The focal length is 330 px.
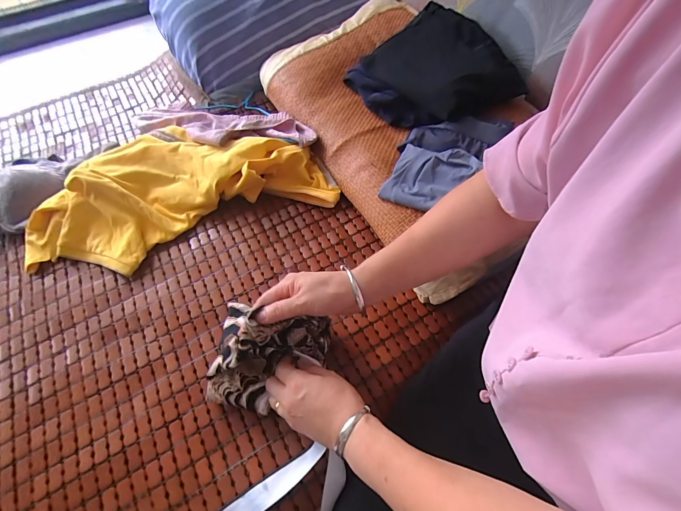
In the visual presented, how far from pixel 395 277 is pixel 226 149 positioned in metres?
0.41

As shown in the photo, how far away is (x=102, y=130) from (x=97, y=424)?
60.4 cm

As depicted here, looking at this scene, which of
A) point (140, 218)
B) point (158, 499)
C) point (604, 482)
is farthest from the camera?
point (140, 218)

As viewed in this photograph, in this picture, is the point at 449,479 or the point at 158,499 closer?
the point at 449,479

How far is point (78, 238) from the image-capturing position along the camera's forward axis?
542 mm

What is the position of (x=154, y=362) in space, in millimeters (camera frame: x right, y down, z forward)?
(-263, 151, 460)

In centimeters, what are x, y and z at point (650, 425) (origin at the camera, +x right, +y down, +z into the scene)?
(16.1, 8.9, 16.9)

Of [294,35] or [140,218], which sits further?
[294,35]

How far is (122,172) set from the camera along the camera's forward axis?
57.0cm

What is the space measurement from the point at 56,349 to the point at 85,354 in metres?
0.05

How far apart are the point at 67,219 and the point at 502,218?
653mm

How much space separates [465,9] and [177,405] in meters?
0.82

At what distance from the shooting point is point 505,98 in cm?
56.2

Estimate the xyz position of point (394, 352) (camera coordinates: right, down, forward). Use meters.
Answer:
(0.077, 0.138, 0.463)

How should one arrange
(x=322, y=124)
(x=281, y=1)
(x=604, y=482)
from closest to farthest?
(x=604, y=482) → (x=322, y=124) → (x=281, y=1)

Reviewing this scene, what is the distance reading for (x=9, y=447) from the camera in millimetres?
411

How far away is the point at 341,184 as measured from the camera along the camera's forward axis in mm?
579

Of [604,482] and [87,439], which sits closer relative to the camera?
[604,482]

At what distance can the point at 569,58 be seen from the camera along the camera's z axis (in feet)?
0.75

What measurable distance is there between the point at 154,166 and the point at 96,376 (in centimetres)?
35.0

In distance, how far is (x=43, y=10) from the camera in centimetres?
152.1

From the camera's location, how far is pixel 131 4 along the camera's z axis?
159.3 centimetres

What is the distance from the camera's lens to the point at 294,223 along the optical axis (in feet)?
1.90
